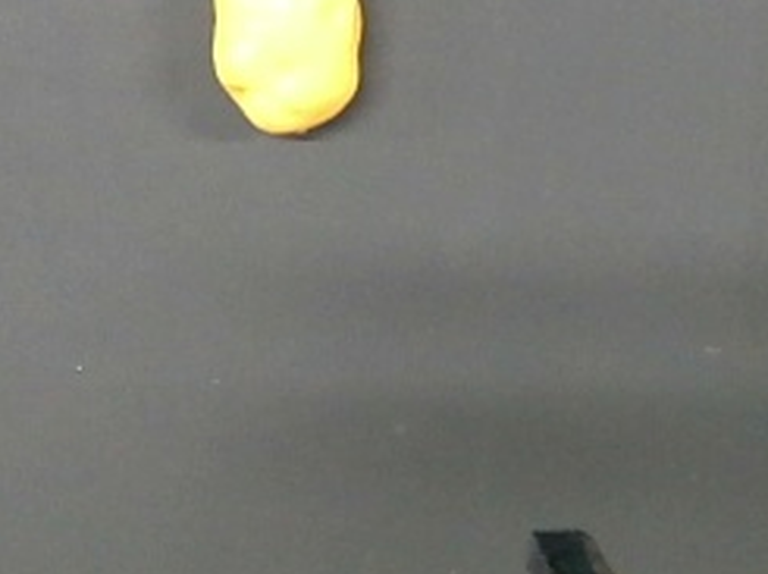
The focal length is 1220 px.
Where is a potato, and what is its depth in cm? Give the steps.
Position in the image: (286, 26)
Edge pixels: (214, 28), (362, 28)
Size in pixels = 362 - 214 = 148 px
Actual size ~ 6.4 cm
Distance from the camera = focal length * actual size / size in pixels = 1220 * 6.4 / 148 = 52.8 cm
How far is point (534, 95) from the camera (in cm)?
57.0
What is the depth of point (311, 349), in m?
0.592
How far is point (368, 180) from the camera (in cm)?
57.9
